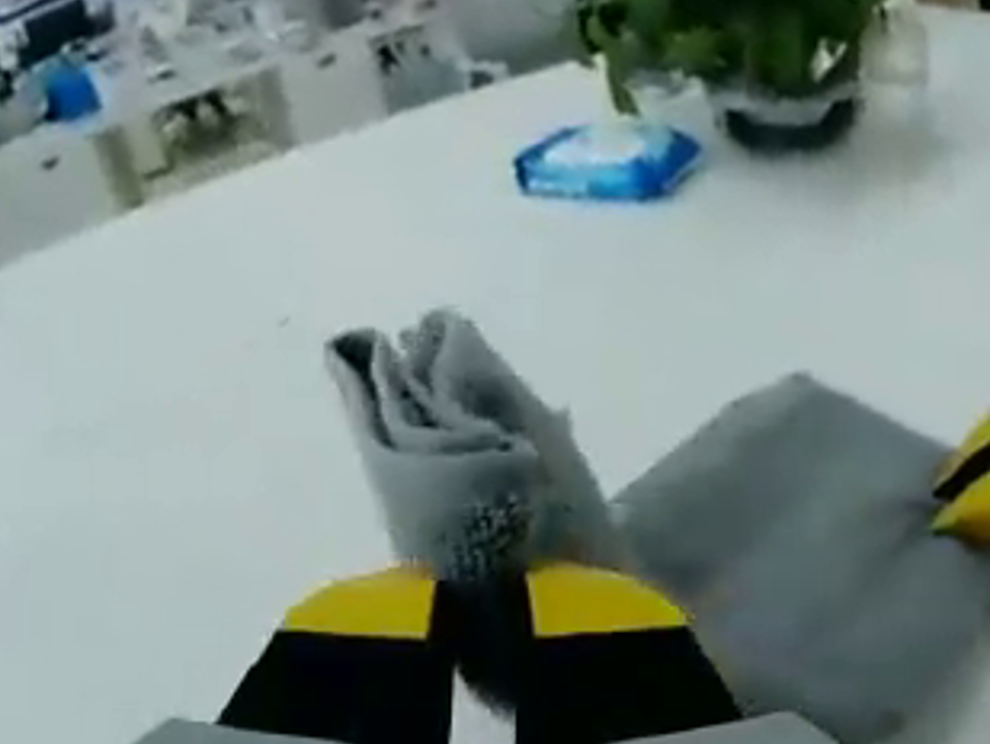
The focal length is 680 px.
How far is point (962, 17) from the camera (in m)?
1.23
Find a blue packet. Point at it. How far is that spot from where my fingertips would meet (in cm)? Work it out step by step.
Where the fingertips would meet: pixel (451, 541), depth: about 12.4 cm
Blue packet: pixel (607, 161), depth: about 64.1 cm
Forward = object depth - fingertip depth = 64.1 - 12.4 = 51.7 cm
Right of the fingertips: about 14.0 cm
Down from the fingertips: about -16.3 cm
Total distance = sqrt(forward^2 + right^2 + down^2) = sqrt(51.7^2 + 14.0^2 + (-16.3)^2) = 56.0 cm
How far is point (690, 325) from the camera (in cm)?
43.6
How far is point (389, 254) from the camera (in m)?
0.64
